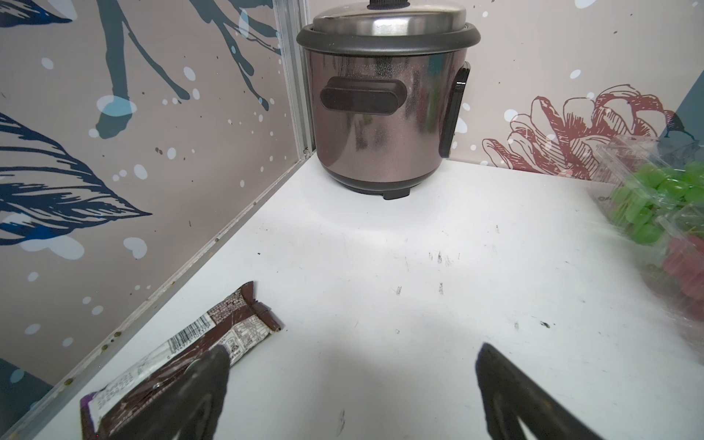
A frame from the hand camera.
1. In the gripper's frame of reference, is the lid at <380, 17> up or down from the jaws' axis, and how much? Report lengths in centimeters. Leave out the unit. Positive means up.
13.6
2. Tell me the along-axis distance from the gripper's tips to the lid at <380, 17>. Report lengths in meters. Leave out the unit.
0.209
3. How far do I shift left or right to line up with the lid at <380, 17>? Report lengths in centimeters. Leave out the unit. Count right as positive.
2.6
